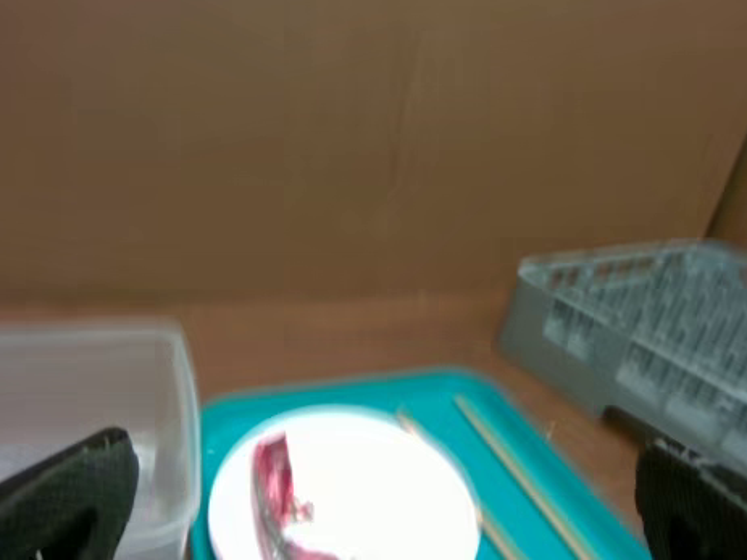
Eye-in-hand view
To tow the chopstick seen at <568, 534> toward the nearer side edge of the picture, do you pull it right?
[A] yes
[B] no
A
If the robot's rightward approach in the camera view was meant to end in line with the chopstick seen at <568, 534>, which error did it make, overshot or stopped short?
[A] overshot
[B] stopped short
B
